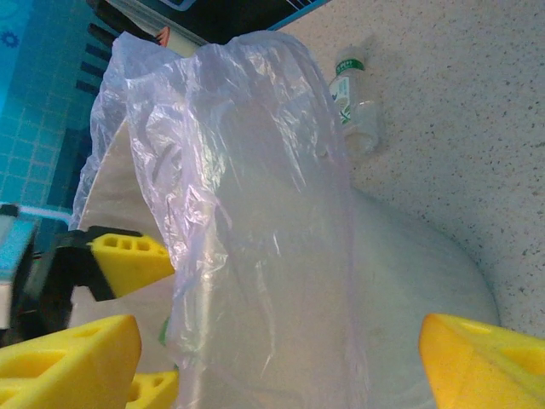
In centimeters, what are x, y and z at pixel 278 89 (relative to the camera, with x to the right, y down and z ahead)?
(0.2, -4.2, 11.8)

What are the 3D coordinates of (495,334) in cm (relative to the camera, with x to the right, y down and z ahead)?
(5.1, 2.9, 7.5)

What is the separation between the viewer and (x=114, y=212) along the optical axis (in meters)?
0.293

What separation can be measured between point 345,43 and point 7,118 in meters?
0.675

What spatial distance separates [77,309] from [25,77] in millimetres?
635

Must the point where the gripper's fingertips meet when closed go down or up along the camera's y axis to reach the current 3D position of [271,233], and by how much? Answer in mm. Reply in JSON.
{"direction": "up", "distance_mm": 27}

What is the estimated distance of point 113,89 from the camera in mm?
201

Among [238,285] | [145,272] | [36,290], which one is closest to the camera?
[238,285]

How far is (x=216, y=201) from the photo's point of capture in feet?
0.303

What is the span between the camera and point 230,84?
4.34 inches

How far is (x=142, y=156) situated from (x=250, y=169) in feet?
0.119

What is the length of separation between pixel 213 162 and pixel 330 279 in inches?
1.96

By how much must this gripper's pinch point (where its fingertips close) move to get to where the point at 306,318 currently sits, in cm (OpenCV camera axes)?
(0.8, -0.2, 0.5)

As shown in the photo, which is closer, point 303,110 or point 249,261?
point 249,261

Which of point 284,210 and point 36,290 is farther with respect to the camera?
point 36,290

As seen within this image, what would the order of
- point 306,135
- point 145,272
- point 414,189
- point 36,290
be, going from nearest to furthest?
point 306,135
point 36,290
point 145,272
point 414,189

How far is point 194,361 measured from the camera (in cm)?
8.4

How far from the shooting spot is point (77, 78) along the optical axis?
735mm

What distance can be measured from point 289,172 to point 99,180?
0.227 metres

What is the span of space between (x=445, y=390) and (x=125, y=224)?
0.937 feet

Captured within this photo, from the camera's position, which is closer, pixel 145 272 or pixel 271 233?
pixel 271 233

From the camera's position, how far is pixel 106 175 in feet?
0.893

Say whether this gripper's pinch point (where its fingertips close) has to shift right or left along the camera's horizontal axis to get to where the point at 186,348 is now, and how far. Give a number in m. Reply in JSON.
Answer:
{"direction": "left", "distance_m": 0.024}

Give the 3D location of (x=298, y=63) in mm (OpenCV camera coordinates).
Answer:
(9, -54, 124)

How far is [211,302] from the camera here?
0.086 metres

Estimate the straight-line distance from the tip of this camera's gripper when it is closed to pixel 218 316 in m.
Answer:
0.018

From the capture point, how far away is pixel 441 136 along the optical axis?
36.4 cm
